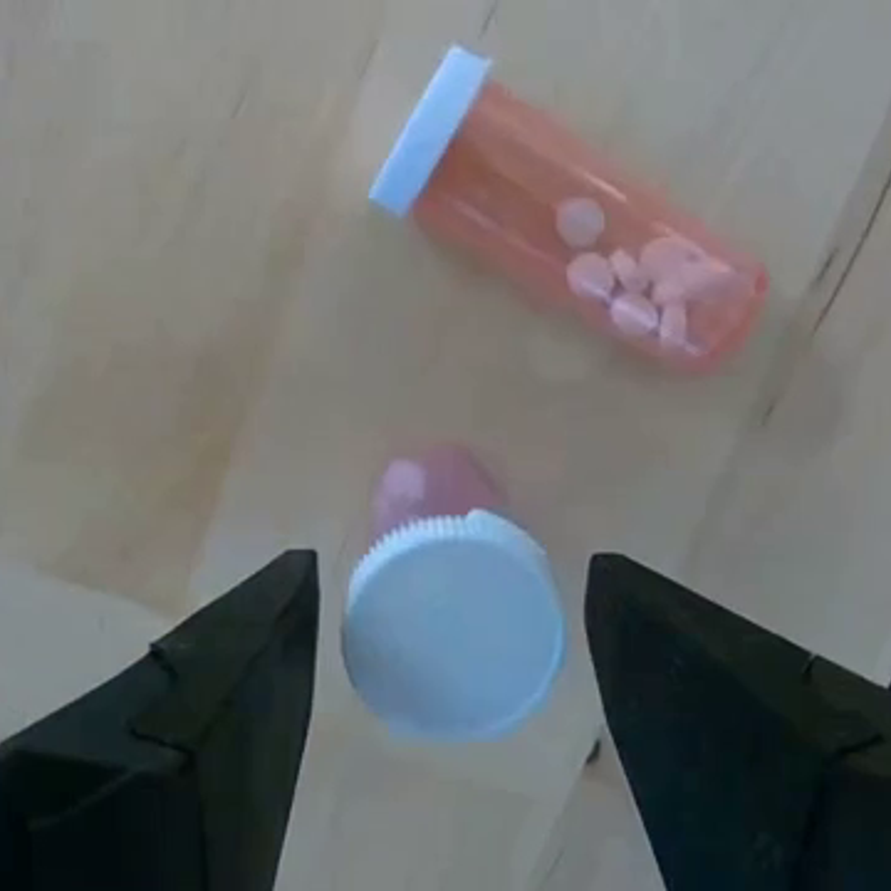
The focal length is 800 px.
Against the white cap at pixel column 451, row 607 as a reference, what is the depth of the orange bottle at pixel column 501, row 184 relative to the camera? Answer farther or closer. farther
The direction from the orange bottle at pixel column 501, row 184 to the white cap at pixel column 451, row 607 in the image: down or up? down
